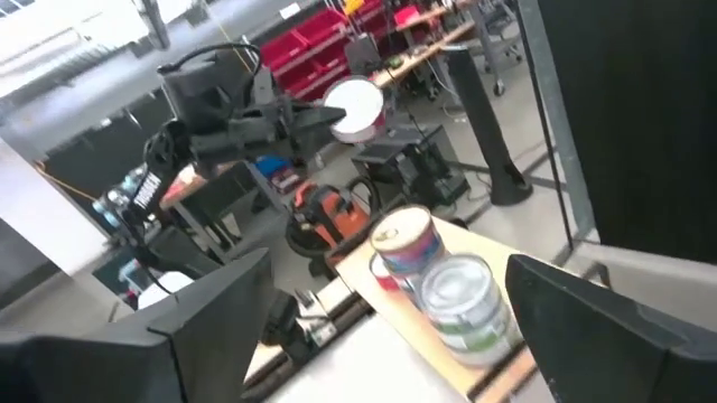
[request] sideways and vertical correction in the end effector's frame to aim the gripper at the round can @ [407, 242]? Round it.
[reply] right by 5 cm, then down by 14 cm
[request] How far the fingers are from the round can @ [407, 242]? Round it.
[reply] 33 cm
